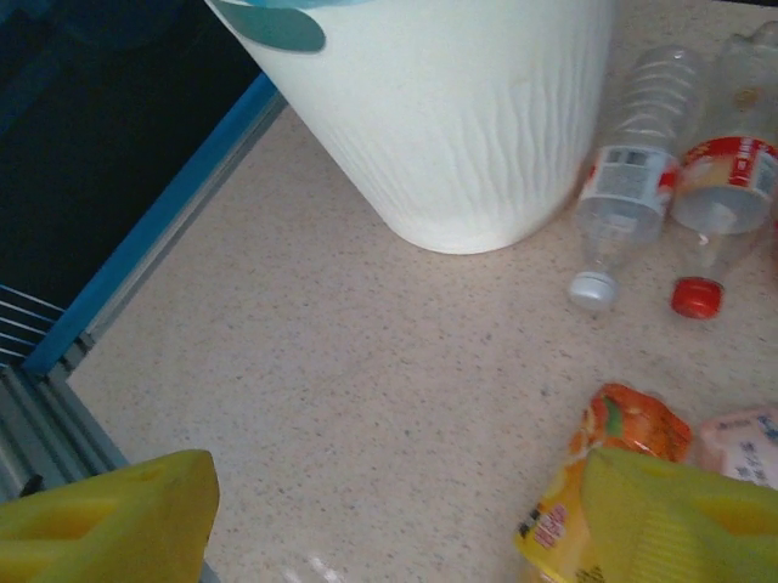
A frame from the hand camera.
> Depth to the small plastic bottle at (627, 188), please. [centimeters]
Estimated at 35 cm.
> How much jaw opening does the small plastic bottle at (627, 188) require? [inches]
It measures about 2 in.
